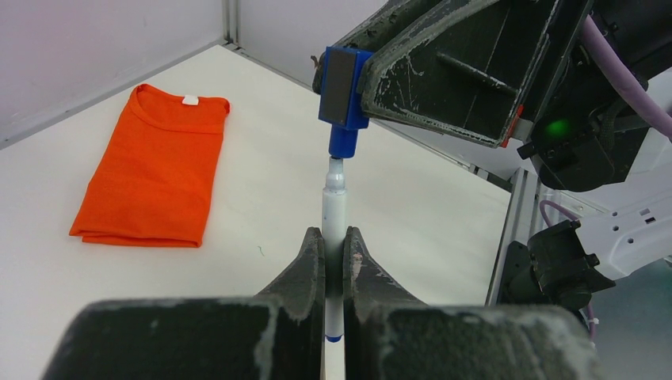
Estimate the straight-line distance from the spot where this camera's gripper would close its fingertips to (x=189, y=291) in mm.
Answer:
336

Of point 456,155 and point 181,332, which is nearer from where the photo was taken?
point 181,332

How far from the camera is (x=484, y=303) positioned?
48.8cm

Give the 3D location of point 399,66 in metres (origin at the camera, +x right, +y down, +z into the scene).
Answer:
(0.017, -0.037, 0.101)

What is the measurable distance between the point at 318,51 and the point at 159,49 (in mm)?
319

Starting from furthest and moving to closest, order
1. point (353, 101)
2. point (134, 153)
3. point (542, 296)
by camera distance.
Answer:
point (134, 153)
point (542, 296)
point (353, 101)

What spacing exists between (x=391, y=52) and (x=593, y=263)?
392 mm

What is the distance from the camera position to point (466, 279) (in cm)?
50.5

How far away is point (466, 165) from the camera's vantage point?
0.71 m

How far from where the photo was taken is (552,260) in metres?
0.40

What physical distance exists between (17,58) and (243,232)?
0.40m

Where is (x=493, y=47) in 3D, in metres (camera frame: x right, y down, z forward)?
(0.061, -0.058, 0.136)

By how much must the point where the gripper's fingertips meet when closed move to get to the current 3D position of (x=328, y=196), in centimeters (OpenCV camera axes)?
(-0.2, -1.7, -3.1)

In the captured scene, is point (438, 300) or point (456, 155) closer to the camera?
point (438, 300)

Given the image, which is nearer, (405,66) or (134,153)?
(405,66)

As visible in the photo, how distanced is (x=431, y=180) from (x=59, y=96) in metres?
0.64

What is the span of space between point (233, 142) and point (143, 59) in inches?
10.55

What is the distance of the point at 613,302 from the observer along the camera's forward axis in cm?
53.4

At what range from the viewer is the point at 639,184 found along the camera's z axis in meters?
0.61

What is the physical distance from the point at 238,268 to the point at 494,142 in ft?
1.25

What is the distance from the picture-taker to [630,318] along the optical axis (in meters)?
0.52

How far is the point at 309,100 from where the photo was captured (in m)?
0.70

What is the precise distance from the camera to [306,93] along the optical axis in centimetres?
71.1

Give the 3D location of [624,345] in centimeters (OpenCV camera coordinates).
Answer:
(40.6, 22.2, 48.7)

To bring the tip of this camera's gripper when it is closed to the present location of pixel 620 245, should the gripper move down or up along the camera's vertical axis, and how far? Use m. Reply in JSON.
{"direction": "down", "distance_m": 0.039}

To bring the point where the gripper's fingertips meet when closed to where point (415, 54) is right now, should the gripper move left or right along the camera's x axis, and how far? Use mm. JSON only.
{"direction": "right", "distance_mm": 25}

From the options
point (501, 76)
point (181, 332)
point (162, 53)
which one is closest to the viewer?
point (181, 332)
